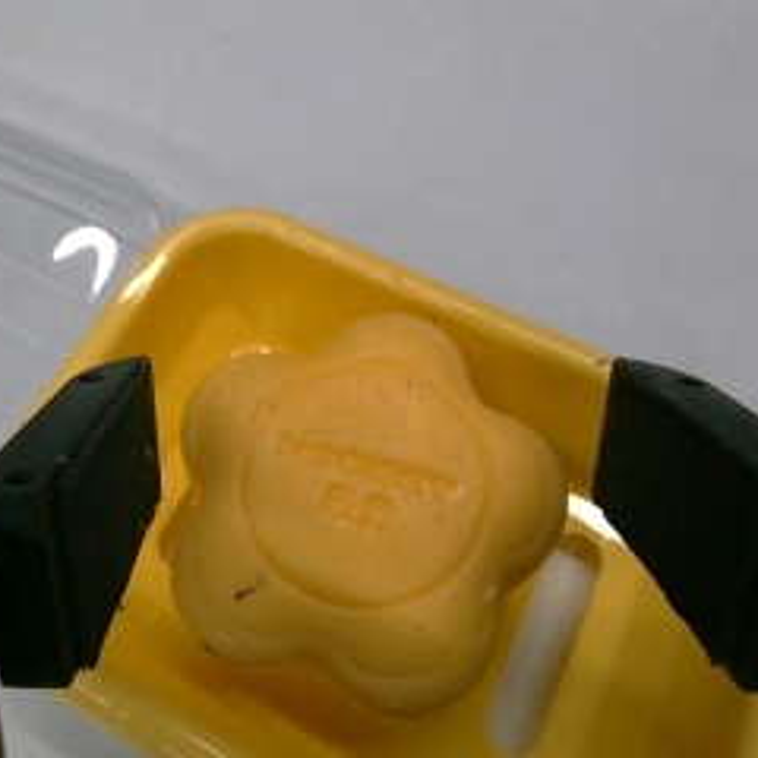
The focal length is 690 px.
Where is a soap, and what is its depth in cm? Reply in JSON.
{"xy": [371, 519], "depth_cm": 10.1}
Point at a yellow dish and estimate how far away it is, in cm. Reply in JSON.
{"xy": [247, 285], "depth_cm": 14.4}
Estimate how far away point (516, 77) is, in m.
0.198
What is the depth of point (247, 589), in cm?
9.7
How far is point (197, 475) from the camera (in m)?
0.110
